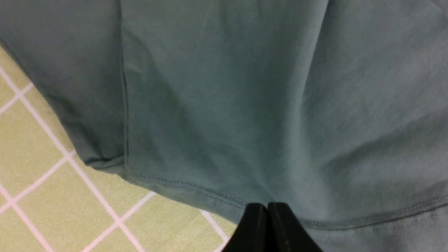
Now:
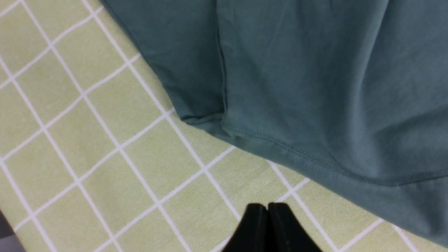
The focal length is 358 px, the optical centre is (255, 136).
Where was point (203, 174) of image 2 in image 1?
[118, 228]
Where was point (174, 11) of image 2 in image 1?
[72, 26]
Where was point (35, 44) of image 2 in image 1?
out of view
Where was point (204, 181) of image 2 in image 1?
[119, 237]
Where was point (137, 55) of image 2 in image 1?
[29, 85]
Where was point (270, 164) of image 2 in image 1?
[199, 210]
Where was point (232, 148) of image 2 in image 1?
[152, 194]
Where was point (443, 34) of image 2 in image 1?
[395, 41]
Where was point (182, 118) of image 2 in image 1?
[85, 161]
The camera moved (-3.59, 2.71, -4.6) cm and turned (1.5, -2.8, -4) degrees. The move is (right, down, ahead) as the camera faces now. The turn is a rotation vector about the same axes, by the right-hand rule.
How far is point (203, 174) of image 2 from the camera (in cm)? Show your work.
Match in image 1: (118, 228)
Lens distortion: small
Corrected for the turn = (118, 228) rotated by (-1.5, 2.8, 4) degrees = (131, 227)
Disparity in x = 131 - 203 = -72 px
Pixels from centre = 131 - 255 = -124 px
Depth = (focal length × move right - pixels from centre × move ahead) / disparity = (358 × (-3.59) - (-124) × (-4.6)) / (-72) = (-1285.22 - 570.4) / (-72) = -1855.62 / (-72) = 25.8 cm
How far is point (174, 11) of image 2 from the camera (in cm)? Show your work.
Match in image 1: (72, 26)
Lens distortion: small
Corrected for the turn = (72, 26) rotated by (-1.5, 2.8, 4) degrees = (102, 27)
Disparity in x = 102 - 174 = -72 px
Pixels from centre = 102 - 255 = -153 px
Depth = (focal length × move right - pixels from centre × move ahead) / disparity = (358 × (-3.59) - (-153) × (-4.6)) / (-72) = (-1285.22 - 703.8) / (-72) = -1989.02 / (-72) = 27.6 cm
